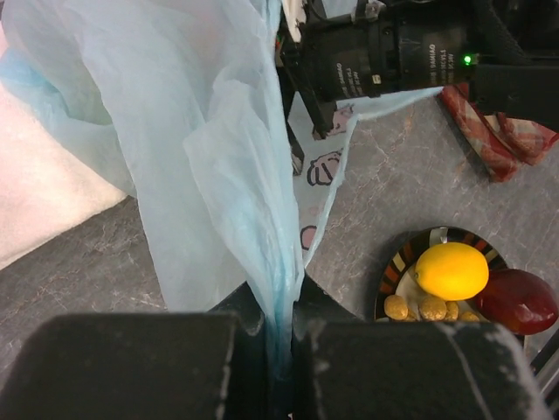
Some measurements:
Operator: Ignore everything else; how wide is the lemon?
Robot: 8.1cm
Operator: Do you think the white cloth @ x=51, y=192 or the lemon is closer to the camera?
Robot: the white cloth
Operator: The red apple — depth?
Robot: 38.5cm
